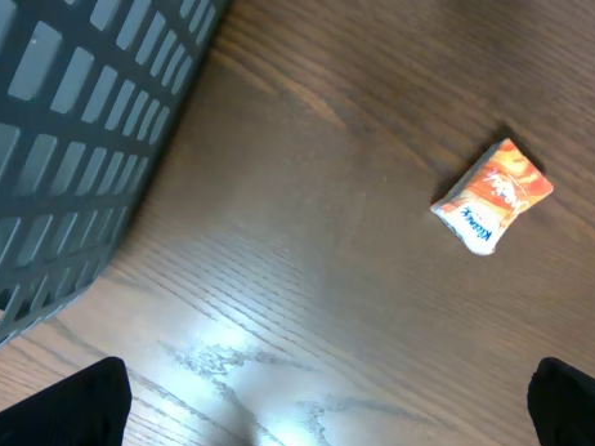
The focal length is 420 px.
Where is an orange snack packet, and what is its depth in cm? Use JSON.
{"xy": [502, 186], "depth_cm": 29.8}
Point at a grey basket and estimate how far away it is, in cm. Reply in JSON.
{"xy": [50, 77], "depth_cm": 14.9}
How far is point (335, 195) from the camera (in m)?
0.33
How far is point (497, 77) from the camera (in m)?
0.33
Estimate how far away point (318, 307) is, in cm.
33.8
